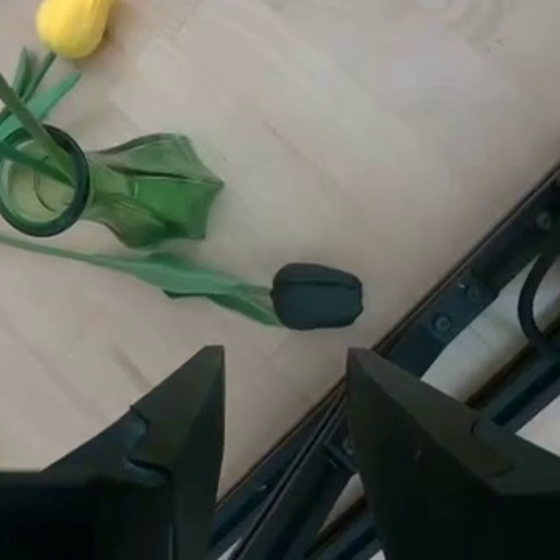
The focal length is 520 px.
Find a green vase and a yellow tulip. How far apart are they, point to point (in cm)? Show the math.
Green vase: pixel (153, 187), depth ≈ 23.3 cm
Yellow tulip: pixel (72, 11), depth ≈ 26.4 cm
Offset across the image ≈ 10.7 cm
Depth offset = 26.4 - 23.3 = 3.1 cm
Total distance = √(offset across the image² + depth offset²) = √(10.7² + 3.1²) = 11.1 cm
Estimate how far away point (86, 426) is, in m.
0.323
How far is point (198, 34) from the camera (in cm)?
28.0
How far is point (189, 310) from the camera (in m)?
0.300
